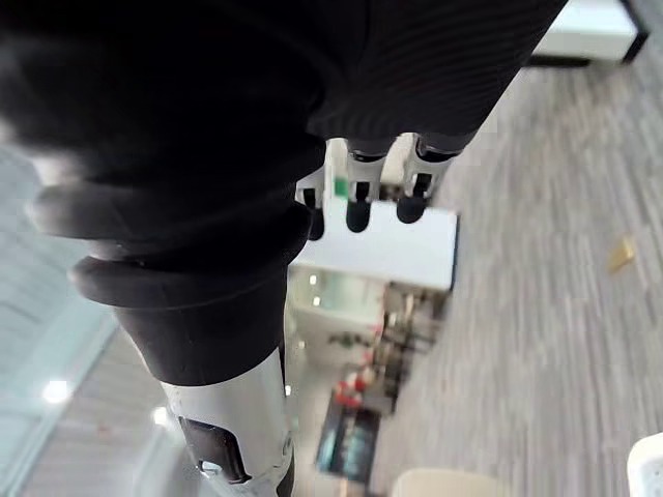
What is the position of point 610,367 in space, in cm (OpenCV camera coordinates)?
(97.1, 35.8, 105.9)

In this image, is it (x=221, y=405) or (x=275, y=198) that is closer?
(x=275, y=198)

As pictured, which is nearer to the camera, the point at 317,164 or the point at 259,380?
the point at 317,164

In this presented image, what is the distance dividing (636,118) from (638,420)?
3.378 ft

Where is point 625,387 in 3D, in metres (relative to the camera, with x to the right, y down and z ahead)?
(0.950, 0.399, 0.981)

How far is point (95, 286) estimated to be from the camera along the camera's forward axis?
0.212ft

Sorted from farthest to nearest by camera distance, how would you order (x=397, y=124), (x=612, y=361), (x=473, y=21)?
1. (x=612, y=361)
2. (x=397, y=124)
3. (x=473, y=21)

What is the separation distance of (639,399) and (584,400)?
0.264m

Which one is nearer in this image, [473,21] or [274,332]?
[473,21]

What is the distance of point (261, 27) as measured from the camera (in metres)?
0.050

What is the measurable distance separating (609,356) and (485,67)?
1.429 meters

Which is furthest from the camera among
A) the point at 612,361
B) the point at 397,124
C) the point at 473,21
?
the point at 612,361

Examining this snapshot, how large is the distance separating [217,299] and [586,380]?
5.075 feet

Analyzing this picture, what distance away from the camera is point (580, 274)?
51.83 inches

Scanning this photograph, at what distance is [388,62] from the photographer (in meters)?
0.063

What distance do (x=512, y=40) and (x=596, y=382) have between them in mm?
1485

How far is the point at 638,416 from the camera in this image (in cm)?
90.8

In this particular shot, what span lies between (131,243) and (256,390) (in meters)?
0.063

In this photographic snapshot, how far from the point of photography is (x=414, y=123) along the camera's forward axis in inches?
3.17

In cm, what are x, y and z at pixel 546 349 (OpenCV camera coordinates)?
(103.5, 41.0, 146.8)

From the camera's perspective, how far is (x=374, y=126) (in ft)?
0.265

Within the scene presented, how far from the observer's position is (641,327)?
0.955 metres

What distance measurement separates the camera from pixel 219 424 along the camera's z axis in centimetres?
10.3
